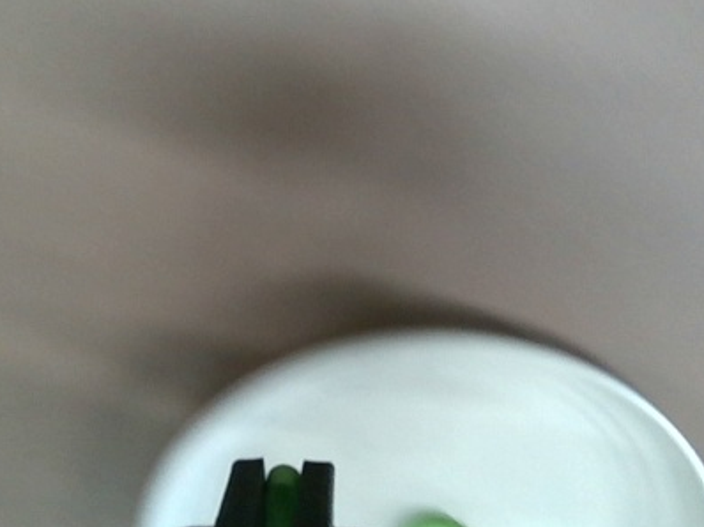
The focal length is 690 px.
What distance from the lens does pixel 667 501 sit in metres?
0.240

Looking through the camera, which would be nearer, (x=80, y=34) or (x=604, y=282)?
(x=80, y=34)

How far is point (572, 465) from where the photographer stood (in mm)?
243

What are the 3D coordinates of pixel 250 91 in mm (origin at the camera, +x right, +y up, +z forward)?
(-30, 51, 200)

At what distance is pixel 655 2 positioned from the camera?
0.191m

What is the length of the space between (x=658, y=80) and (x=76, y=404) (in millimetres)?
216

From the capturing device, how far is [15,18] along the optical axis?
19.2 centimetres

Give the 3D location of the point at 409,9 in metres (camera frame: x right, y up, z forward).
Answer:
(0.016, 0.071, 0.191)

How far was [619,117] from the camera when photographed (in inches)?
7.97

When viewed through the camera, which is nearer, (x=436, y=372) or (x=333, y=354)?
(x=333, y=354)

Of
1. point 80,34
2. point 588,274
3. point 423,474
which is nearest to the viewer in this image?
point 80,34

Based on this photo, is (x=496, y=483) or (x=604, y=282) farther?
(x=496, y=483)

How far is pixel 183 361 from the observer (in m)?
0.233

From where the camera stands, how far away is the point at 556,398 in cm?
22.9

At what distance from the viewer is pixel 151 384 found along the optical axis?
0.236m

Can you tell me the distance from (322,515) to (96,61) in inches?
5.63

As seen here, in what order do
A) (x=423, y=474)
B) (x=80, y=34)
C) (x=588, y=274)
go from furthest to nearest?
(x=423, y=474) > (x=588, y=274) > (x=80, y=34)

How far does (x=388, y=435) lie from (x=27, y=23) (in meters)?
0.173

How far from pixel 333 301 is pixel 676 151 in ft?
0.375

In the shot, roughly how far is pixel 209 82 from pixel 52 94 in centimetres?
4.8

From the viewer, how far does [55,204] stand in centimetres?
21.3

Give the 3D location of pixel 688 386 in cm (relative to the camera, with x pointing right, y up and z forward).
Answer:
(11.4, -4.2, 23.5)
